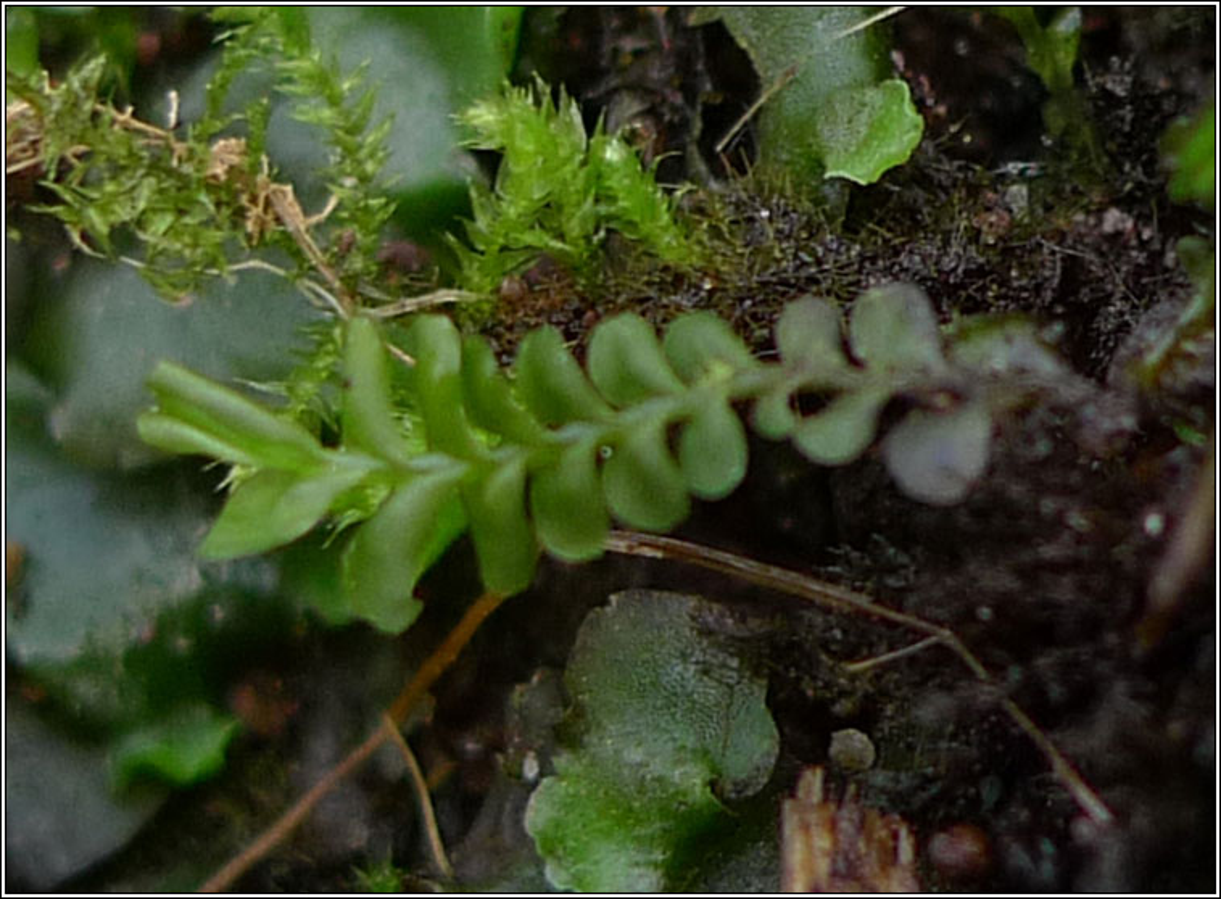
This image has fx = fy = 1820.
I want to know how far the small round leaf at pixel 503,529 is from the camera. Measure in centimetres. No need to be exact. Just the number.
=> 4
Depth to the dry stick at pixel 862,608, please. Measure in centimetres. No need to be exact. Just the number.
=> 5
